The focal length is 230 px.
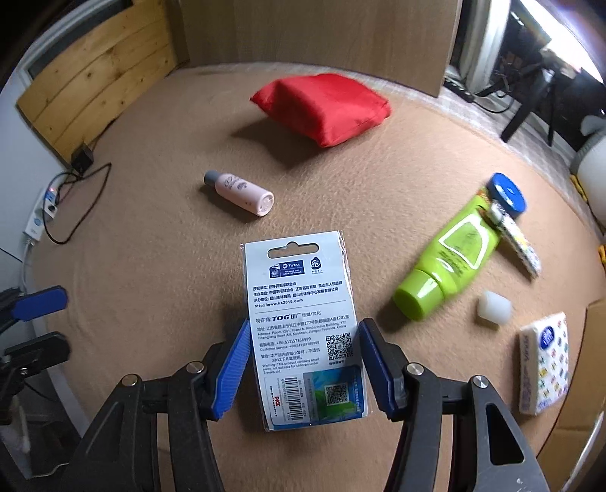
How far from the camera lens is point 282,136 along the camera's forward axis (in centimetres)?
21.7

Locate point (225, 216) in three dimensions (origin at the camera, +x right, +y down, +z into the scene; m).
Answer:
(-0.067, -0.039, 0.188)

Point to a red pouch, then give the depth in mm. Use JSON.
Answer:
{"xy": [322, 106], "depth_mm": 164}

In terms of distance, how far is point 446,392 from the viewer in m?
0.063

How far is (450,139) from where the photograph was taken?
20.1 cm

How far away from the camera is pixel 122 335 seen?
158 mm

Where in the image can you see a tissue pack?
(543,361)

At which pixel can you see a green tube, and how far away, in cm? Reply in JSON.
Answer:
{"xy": [450, 261], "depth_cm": 13.6}

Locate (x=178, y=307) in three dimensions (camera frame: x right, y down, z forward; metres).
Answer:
(-0.099, 0.035, 0.163)

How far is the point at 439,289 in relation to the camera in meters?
0.125

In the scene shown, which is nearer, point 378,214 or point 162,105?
point 378,214

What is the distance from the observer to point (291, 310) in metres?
0.114

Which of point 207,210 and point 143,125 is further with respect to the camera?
point 143,125

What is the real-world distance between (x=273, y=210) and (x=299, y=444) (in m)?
0.177

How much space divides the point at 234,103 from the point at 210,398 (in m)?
0.335

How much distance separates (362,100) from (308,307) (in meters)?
0.199

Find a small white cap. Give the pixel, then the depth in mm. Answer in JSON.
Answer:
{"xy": [494, 307], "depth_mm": 126}

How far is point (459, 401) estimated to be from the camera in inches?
2.28

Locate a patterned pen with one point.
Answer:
[519, 242]

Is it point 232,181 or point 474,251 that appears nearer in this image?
point 474,251

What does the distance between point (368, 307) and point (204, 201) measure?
16.6cm

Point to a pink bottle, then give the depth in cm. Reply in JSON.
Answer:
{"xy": [238, 193], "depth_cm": 17.2}

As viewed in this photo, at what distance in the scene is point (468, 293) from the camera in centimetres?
14.4
